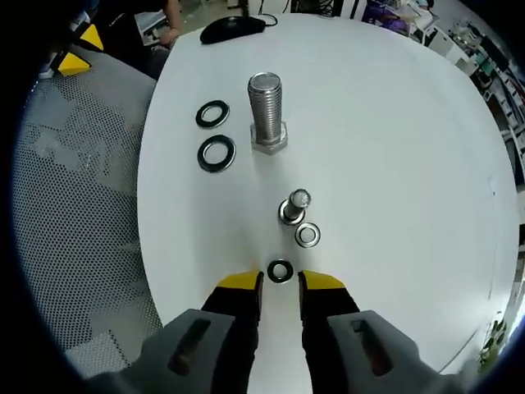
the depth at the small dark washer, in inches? Close to 4.8 inches.
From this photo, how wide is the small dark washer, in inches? Maybe 0.8 inches.
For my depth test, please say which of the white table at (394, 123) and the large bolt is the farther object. Looks like the white table.
